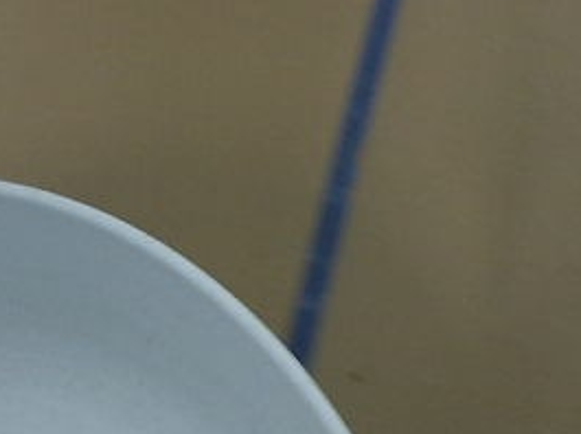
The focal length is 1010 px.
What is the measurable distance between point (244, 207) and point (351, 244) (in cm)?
3.4

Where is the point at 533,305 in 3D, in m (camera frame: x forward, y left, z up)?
(0.264, -0.065, -0.023)

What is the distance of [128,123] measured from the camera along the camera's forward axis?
0.316m

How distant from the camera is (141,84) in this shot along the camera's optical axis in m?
0.320

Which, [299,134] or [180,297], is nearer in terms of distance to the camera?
[180,297]

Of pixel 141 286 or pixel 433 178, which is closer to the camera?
pixel 141 286

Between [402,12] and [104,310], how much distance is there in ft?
0.487

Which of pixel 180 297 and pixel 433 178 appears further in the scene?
pixel 433 178

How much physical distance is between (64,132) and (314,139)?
0.265 feet

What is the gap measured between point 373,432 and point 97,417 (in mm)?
86

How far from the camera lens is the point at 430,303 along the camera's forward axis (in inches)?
10.63

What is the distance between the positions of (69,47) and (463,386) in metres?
0.168

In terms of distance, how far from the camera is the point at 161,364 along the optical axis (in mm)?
197

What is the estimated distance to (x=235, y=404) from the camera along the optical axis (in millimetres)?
190

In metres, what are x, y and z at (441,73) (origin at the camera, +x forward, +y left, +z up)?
(0.293, -0.044, 0.041)

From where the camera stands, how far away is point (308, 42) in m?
0.308

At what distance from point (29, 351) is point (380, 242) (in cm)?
10.8

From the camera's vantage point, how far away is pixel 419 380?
26.4cm

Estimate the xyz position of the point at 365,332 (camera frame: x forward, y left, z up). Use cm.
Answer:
(27.1, -2.0, -3.1)

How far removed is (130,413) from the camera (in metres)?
0.200

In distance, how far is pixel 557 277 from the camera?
265mm
